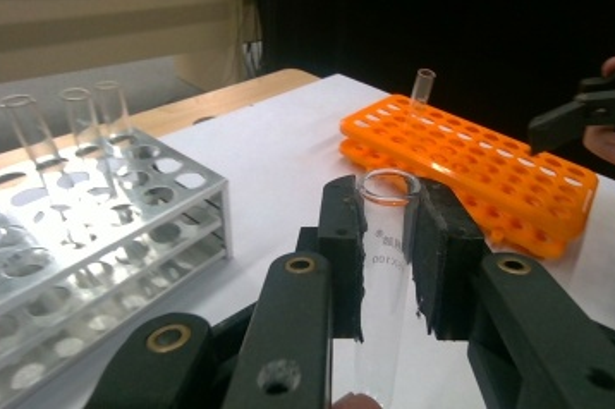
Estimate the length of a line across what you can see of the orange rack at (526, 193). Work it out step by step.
Actual size ≈ 23.9 cm
Edge pixels: (340, 125), (584, 223)
Size in pixels = √((584 - 340)² + (223 - 125)²) = 263 px
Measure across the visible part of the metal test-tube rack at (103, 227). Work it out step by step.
Actual size ≈ 11.7 cm
Edge pixels: (16, 165), (122, 321)
Size in pixels = √((122 - 16)² + (321 - 165)²) = 189 px
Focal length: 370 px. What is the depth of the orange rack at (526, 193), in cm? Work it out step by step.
Depth = focal length × actual size / size in pixels = 370 × 23.9 / 263 = 33.6 cm
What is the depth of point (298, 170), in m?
0.395
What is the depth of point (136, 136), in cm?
27.0
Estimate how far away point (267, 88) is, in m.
0.599
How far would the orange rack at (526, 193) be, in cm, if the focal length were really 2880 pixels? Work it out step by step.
Depth = focal length × actual size / size in pixels = 2880 × 23.9 / 263 = 261.7 cm
